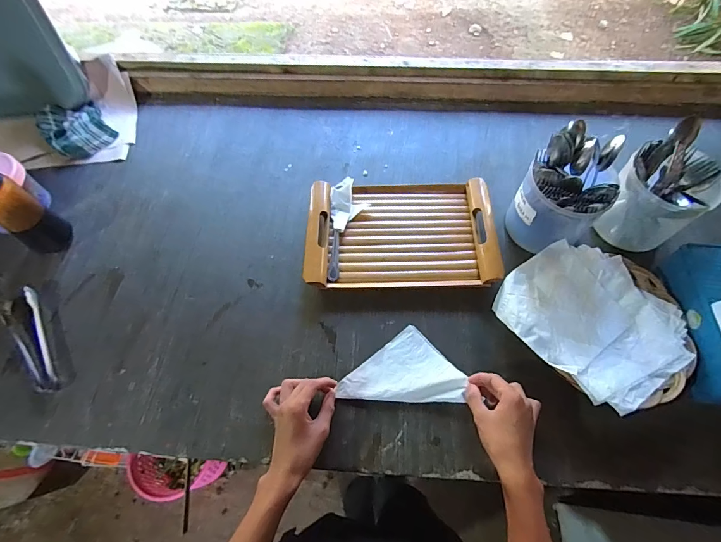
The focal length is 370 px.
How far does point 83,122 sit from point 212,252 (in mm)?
479

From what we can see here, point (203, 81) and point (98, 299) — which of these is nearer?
point (98, 299)

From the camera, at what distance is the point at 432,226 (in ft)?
2.37

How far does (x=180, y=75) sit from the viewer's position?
2.907ft

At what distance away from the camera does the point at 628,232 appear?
0.67m

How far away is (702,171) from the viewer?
60.7 centimetres

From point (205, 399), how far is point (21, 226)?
0.46m

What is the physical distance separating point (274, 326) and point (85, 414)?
315 mm

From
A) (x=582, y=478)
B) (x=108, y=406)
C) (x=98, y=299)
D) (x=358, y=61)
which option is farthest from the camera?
(x=358, y=61)

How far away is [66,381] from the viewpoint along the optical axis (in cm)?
59.7

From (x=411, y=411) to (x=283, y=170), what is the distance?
554 mm

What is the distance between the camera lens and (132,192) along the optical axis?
30.98 inches

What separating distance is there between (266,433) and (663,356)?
0.61 m

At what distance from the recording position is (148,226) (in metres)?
0.74

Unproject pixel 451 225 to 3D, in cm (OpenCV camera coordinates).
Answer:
(17.8, -8.9, 71.6)

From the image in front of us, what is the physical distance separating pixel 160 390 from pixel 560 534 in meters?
1.37

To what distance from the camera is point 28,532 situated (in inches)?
52.52

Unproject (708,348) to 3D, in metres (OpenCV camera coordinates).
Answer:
(0.508, 0.113, 0.539)

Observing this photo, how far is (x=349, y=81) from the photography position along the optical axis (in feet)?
2.88

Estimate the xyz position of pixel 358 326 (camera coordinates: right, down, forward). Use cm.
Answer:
(-0.3, 9.4, 62.8)

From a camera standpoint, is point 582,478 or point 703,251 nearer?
point 582,478

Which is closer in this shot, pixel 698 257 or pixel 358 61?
pixel 698 257

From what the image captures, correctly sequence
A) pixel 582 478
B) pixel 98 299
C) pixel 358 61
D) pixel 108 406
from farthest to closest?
1. pixel 358 61
2. pixel 98 299
3. pixel 108 406
4. pixel 582 478
